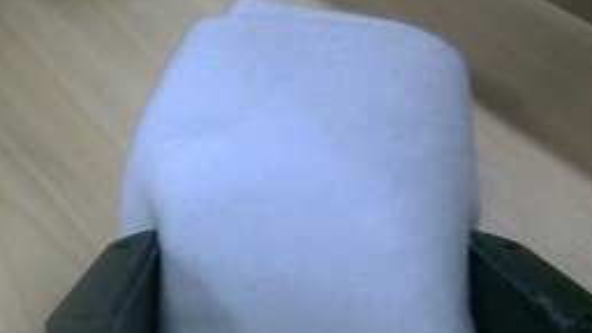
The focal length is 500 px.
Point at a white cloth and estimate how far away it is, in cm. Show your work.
Location: (301, 181)
Edges: (160, 266), (465, 249)
Apparent size = √((465 - 160)² + (266 - 249)²) = 305 px
Real size ≈ 5.0 cm
Depth = focal length × real size / apparent size = 500 × 5.0 / 305 = 8.2 cm
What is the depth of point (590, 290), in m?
0.103
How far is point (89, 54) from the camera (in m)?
0.152
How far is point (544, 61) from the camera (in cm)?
12.0
